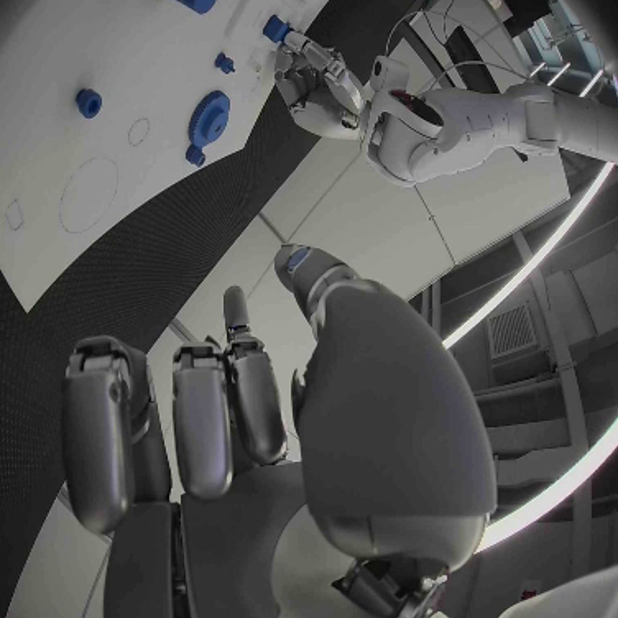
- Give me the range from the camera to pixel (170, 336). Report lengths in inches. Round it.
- roughly 42 in
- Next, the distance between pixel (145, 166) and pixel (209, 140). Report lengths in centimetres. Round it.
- roughly 8 cm
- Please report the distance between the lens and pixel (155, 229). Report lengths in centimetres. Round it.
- roughly 29 cm
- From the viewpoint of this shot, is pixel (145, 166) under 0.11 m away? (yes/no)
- no
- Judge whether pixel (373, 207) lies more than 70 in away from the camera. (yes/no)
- no
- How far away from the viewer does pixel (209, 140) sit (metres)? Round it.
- roughly 0.23 m
